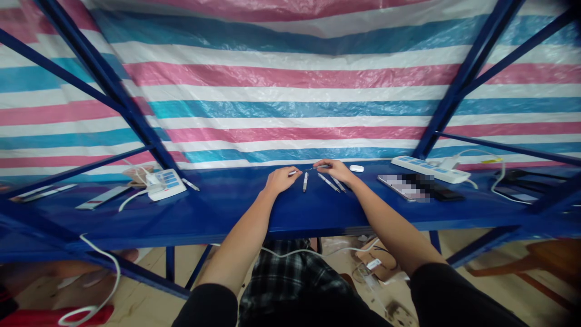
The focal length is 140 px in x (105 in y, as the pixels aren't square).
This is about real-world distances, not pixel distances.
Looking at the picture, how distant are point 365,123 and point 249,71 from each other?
0.52 metres

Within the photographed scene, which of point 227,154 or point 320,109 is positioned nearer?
point 320,109

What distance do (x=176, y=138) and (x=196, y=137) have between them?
7.5 cm

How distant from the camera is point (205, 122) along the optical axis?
556 millimetres

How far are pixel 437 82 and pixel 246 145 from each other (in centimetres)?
75.5

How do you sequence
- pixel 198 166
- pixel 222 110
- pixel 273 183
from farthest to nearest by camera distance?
pixel 198 166
pixel 222 110
pixel 273 183

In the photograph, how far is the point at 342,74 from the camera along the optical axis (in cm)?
52.6

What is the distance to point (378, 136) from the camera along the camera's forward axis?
655 millimetres

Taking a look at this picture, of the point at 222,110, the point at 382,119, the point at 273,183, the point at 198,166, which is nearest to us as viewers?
the point at 273,183

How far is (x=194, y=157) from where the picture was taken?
65.6 cm

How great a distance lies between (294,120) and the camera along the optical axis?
1.931ft

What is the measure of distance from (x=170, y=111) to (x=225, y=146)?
0.815ft

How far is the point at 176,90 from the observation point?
0.48m

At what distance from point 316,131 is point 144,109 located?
635 mm

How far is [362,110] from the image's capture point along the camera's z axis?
59.2 cm

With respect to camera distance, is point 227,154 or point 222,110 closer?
point 222,110

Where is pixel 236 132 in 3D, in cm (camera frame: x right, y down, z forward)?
(-21.8, -17.1, 57.6)

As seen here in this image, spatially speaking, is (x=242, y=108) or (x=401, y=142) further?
(x=401, y=142)

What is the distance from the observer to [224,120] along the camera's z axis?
1.789 feet

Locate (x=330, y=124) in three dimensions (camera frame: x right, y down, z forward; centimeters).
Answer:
(17.4, -22.4, 61.6)

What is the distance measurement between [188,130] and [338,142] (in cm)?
65.6

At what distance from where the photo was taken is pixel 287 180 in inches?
17.46

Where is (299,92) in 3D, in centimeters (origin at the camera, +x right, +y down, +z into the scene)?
(3.4, -35.9, 53.6)
